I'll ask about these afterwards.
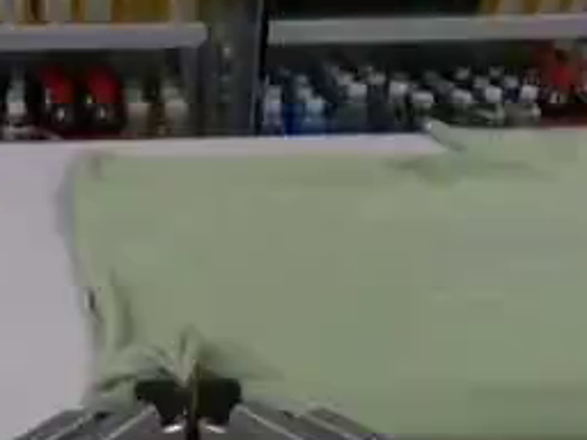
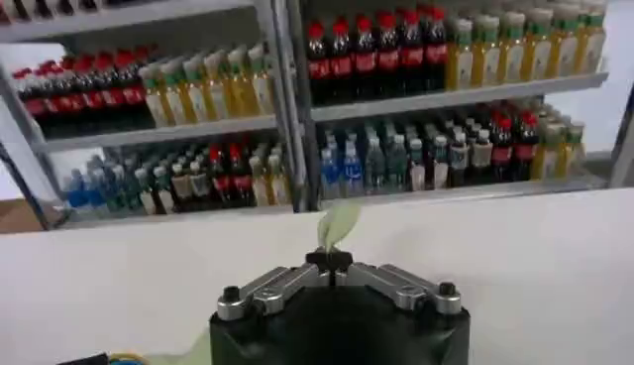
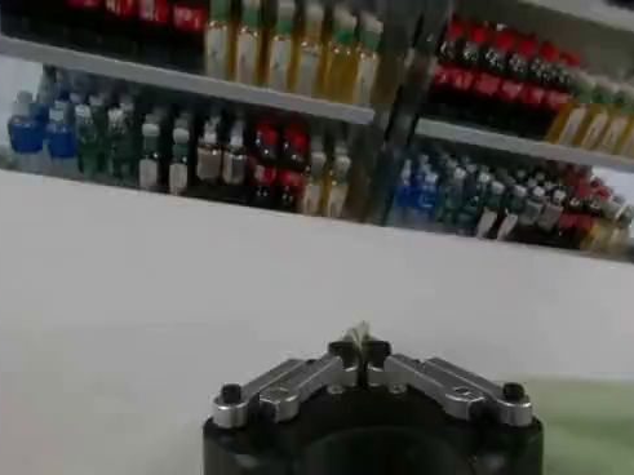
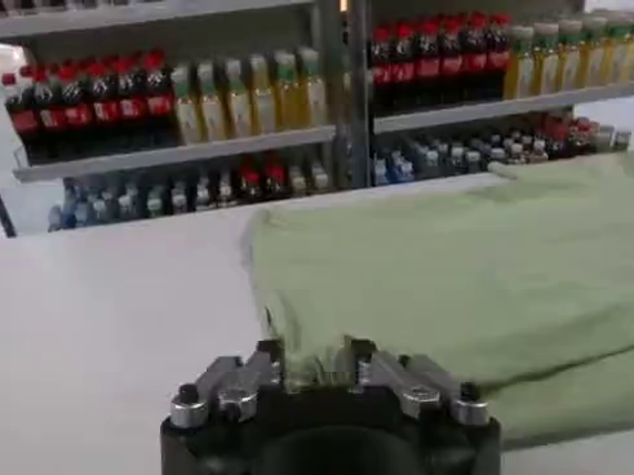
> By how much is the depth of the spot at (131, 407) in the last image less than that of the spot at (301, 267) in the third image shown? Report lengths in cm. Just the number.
11.1
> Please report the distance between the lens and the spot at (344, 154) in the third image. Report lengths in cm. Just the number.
120.8
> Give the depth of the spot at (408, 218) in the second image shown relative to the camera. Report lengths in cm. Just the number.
36.2
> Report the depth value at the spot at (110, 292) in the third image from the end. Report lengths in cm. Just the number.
31.7
